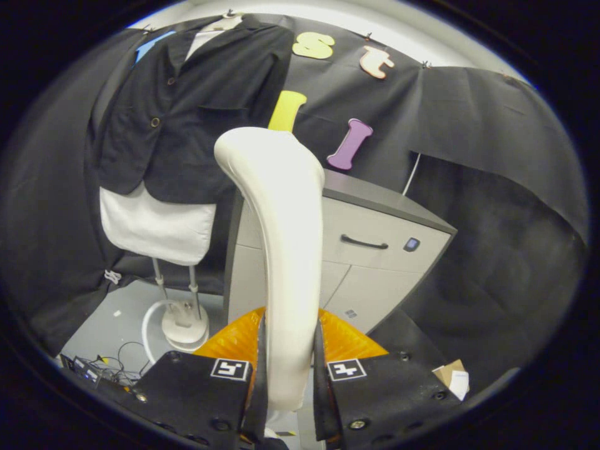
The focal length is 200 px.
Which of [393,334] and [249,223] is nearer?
[249,223]

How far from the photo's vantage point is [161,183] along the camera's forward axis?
36.0cm

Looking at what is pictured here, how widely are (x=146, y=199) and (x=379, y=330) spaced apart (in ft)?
3.33

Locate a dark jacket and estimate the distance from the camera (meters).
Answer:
(182,112), 0.309 meters

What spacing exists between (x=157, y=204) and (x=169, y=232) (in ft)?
0.26

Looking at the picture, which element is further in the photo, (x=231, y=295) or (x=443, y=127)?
(x=443, y=127)

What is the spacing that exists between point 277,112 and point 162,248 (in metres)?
0.76

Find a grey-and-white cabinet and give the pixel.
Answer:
[369, 250]

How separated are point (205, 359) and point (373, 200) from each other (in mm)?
408

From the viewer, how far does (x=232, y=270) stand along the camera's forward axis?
1.384ft

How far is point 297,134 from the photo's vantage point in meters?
0.83

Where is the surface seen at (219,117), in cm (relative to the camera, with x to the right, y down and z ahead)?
(-15.9, -24.9, 33.4)

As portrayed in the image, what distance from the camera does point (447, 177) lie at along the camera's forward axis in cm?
74.0

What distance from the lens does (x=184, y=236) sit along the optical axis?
41.2 centimetres

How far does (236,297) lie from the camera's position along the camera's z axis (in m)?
0.47

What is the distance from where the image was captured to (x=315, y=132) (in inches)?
33.33

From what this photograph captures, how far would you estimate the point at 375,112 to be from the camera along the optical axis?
2.717ft

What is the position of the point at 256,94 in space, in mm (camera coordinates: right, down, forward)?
(-88, -319, 343)

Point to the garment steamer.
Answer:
(279,225)

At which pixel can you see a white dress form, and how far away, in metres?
[157, 228], 0.394 metres

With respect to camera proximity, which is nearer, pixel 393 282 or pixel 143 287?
pixel 393 282
